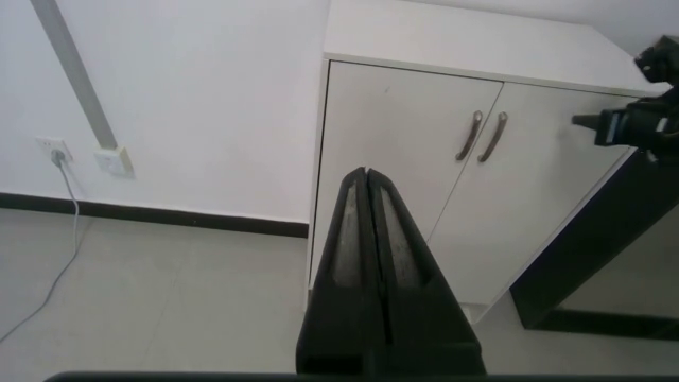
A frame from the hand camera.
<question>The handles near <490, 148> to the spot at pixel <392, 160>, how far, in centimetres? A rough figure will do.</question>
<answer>12 centimetres</answer>
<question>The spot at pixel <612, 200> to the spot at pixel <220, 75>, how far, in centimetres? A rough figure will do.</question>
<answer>74 centimetres</answer>
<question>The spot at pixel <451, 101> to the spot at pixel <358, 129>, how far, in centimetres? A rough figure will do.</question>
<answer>11 centimetres</answer>
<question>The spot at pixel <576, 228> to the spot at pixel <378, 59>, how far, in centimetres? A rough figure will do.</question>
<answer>59 centimetres</answer>
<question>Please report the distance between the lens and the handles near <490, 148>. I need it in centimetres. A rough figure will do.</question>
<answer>44 centimetres</answer>
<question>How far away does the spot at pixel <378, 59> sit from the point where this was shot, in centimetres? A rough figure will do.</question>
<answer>36 centimetres</answer>
